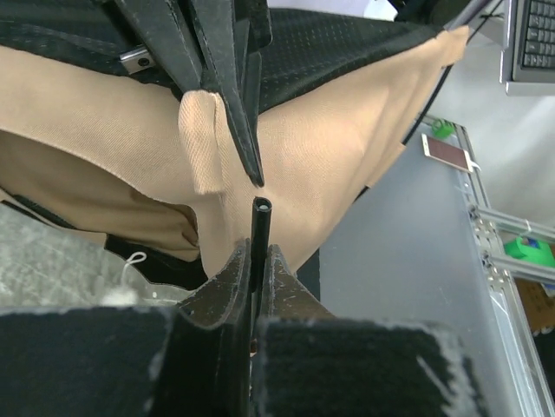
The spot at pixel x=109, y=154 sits 6.3 inches from the camera.
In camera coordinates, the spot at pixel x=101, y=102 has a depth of 6.4 inches.
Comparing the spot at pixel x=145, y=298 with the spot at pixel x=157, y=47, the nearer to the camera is the spot at pixel x=157, y=47.
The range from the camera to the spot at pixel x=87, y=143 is 6.3 inches.
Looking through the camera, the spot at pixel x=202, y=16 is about 4.7 inches away.
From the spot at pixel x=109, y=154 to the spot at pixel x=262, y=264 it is 3.8 inches.
